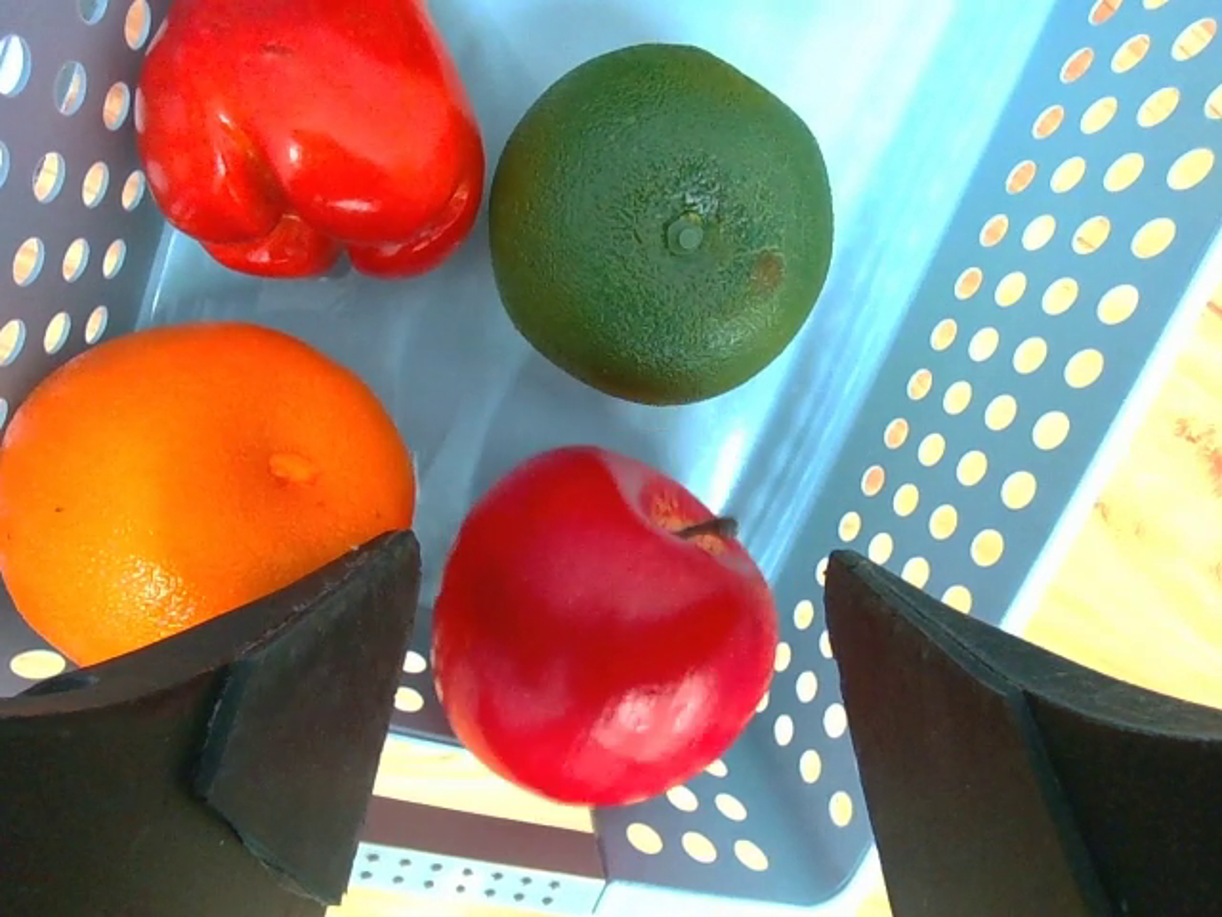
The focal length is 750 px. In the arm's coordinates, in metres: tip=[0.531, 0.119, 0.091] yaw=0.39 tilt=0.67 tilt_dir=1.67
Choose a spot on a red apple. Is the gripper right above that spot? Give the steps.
Red apple: pixel (604, 616)
Where the gripper would land: (618, 558)
Error right in the picture ≈ -0.005 m
Error up in the picture ≈ -0.007 m
Picture right, in the arm's axes = (cos(yaw), sin(yaw)) = (cos(0.39), sin(0.39)) = (0.925, 0.380)
Picture up, in the arm's axes = (-sin(yaw), cos(yaw)) = (-0.380, 0.925)
Move = error right × picture right + error up × picture up = -0.005 × (0.925, 0.380) + (-0.007) × (-0.380, 0.925) = (-0.002, -0.008) m
Target = tip + move = (0.531, 0.119) + (-0.002, -0.008) = (0.529, 0.111) m
Length of the move = √((-0.002)² + (-0.008)²) = 0.008 m
Lined up (within 0.02 m)? 0.008 < 0.02, so yes
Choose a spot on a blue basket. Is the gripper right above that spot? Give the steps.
Blue basket: pixel (1020, 151)
Where the gripper would land: (618, 558)
Error right in the picture ≈ 0.117 m
Error up in the picture ≈ 0.090 m
Picture right, in the arm's axes = (cos(yaw), sin(yaw)) = (cos(0.39), sin(0.39)) = (0.925, 0.380)
Picture up, in the arm's axes = (-sin(yaw), cos(yaw)) = (-0.380, 0.925)
Move = error right × picture right + error up × picture up = 0.117 × (0.925, 0.380) + 0.090 × (-0.380, 0.925) = (0.074, 0.128) m
Target = tip + move = (0.531, 0.119) + (0.074, 0.128) = (0.605, 0.247) m
Length of the move = √(0.074² + 0.128²) = 0.148 m
Lined up (within 0.02 m)? 0.148 ≥ 0.02, so no
